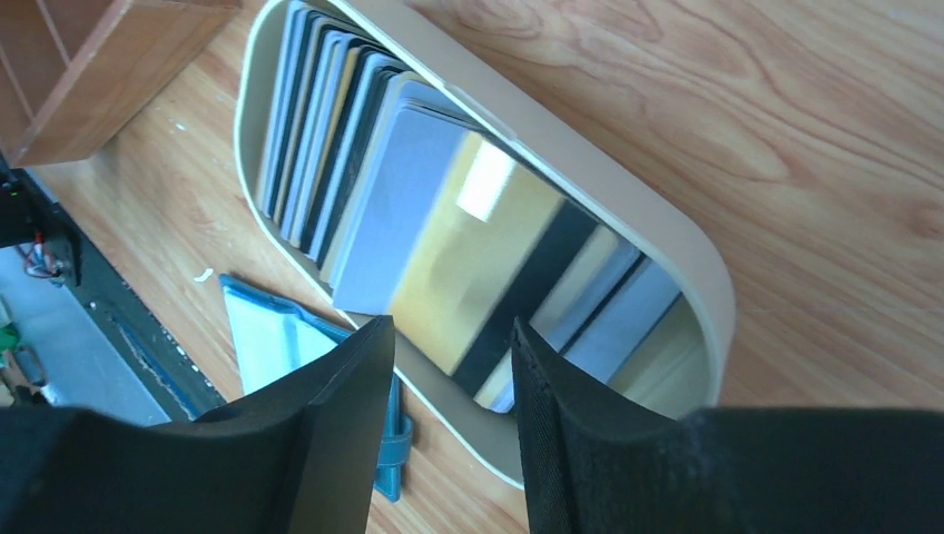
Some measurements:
the cream oval tray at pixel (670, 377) side relative to gripper (left/right): right
the cream oval tray range from camera: 0.137 metres
